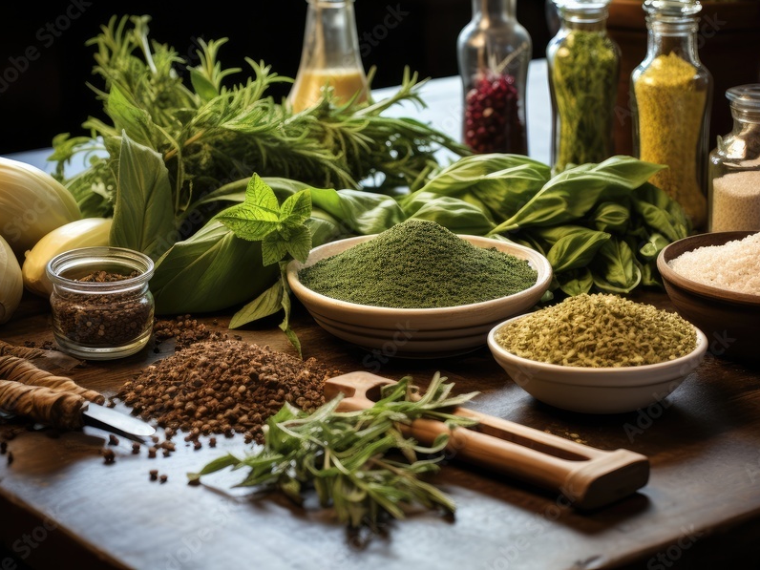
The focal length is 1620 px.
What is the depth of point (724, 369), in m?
0.933
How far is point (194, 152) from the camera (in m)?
1.090
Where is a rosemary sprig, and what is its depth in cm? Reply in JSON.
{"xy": [354, 453], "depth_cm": 79.8}
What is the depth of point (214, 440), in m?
0.847
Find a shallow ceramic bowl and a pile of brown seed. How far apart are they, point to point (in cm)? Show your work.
Shallow ceramic bowl: pixel (417, 321), depth ≈ 91.5 cm
Pile of brown seed: pixel (223, 388), depth ≈ 88.4 cm
Offset across the image ≈ 11.2 cm
Depth offset = 91.5 - 88.4 = 3.1 cm
Total distance = √(offset across the image² + depth offset²) = √(11.2² + 3.1²) = 11.6 cm
